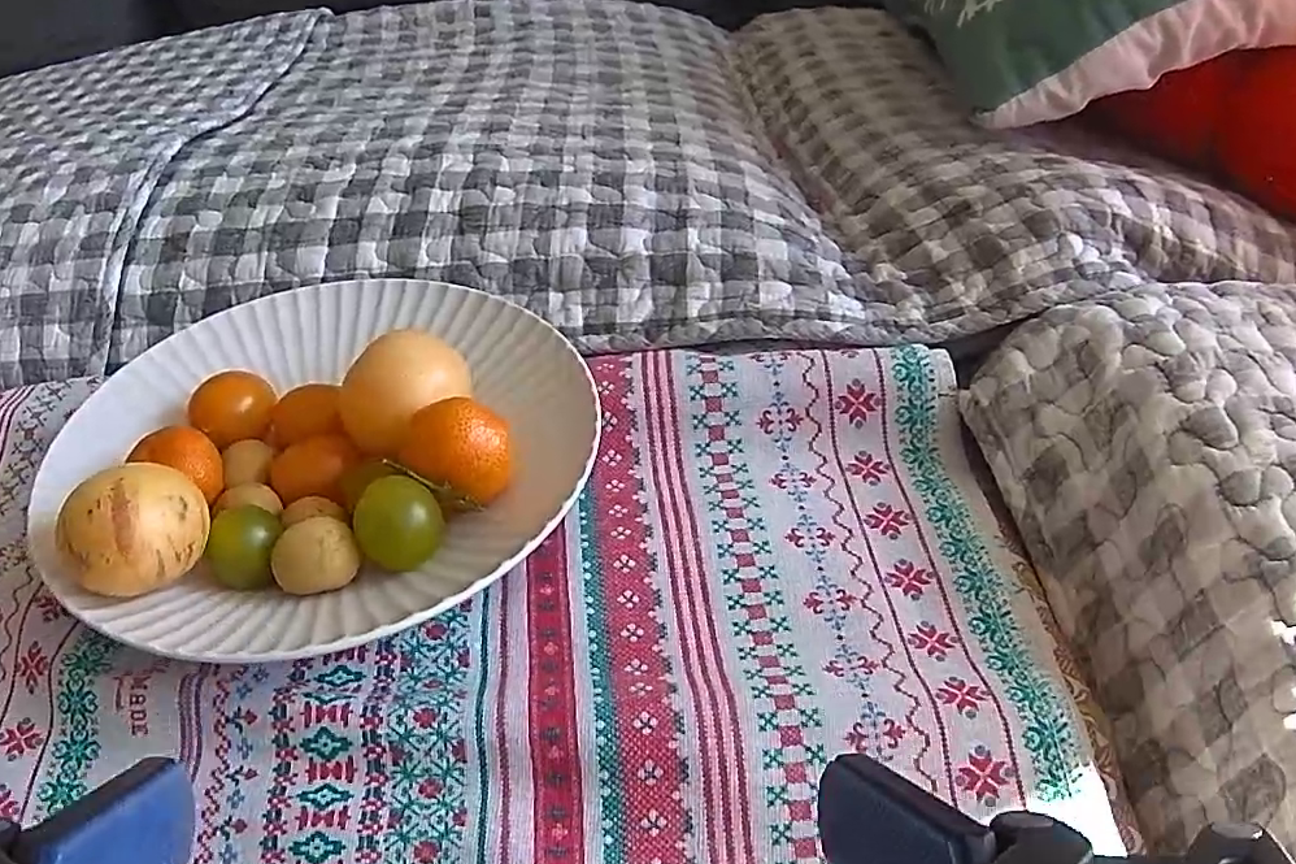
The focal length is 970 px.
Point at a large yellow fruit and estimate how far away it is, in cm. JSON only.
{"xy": [408, 369], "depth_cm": 33.4}
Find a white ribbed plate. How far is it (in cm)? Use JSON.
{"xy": [307, 334], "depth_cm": 40.5}
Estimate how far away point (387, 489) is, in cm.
30.4
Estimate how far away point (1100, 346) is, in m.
0.310
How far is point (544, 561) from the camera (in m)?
0.331
